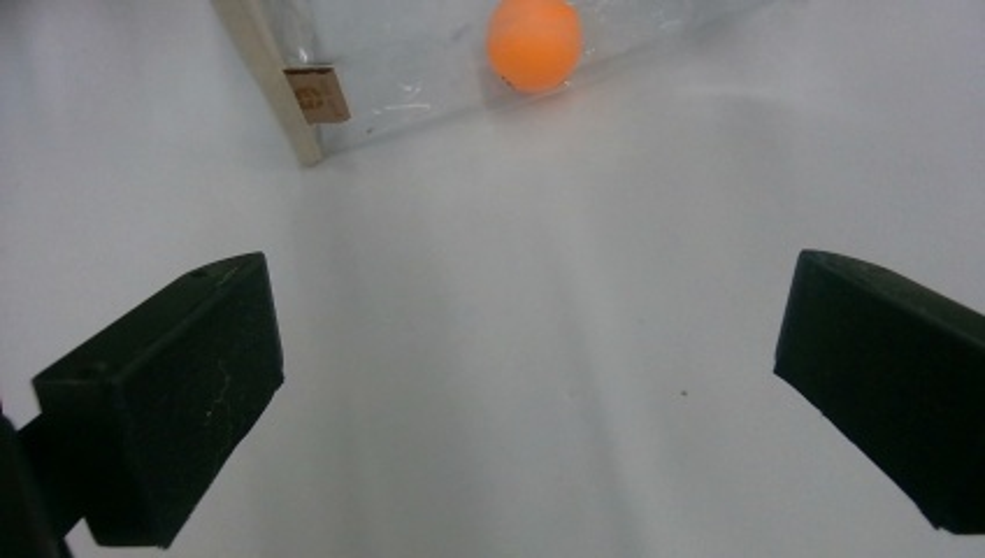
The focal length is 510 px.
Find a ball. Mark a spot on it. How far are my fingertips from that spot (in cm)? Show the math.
Where the fingertips would meet: pixel (531, 308), depth ≈ 11.2 cm
Ball: pixel (533, 43), depth ≈ 20.0 cm
Forward = object depth − fingertip depth = 20.0 − 11.2 = 8.8 cm
Right of the fingertips ≈ 0.8 cm
Down from the fingertips ≈ -10.0 cm
Total distance = √(forward² + right² + down²) = √(8.8² + 0.8² + (-10.0)²) = 13.3 cm
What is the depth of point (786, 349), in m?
0.088
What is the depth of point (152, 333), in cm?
6.2
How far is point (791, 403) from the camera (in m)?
0.208
